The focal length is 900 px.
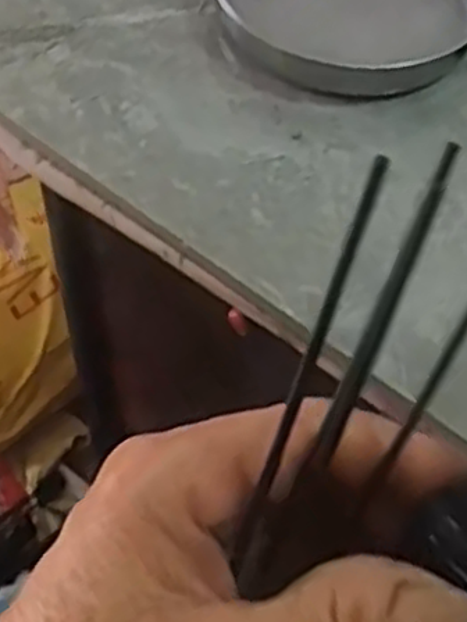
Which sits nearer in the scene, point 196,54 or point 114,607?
point 114,607

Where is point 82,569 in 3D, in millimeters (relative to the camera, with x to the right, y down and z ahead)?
(-32, 54, 196)

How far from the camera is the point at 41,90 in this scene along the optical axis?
424 mm

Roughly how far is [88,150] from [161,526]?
244mm

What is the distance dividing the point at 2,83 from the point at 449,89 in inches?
8.61

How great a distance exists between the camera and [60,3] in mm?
458

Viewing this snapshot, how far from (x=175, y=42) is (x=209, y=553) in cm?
31.0

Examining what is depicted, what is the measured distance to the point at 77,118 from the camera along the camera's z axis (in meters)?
0.417

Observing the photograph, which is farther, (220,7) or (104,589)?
(220,7)

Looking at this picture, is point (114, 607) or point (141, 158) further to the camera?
point (141, 158)

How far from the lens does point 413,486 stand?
213 mm

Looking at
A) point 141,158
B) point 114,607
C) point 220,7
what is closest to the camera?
point 114,607

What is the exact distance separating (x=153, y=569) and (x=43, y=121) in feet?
0.899

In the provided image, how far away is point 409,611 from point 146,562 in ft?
0.179

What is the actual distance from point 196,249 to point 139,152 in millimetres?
58

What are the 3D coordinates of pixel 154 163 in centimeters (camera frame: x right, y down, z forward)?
(-3.6, -6.7, 40.4)

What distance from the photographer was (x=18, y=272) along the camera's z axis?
1.023 meters

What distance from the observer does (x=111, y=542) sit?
19.4 cm

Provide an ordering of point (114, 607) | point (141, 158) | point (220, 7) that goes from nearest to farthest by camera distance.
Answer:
point (114, 607), point (141, 158), point (220, 7)

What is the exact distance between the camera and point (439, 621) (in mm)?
189

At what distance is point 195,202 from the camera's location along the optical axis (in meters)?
0.396

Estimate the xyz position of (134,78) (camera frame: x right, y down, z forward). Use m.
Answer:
(-0.049, -0.114, 0.431)

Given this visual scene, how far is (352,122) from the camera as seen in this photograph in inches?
16.77
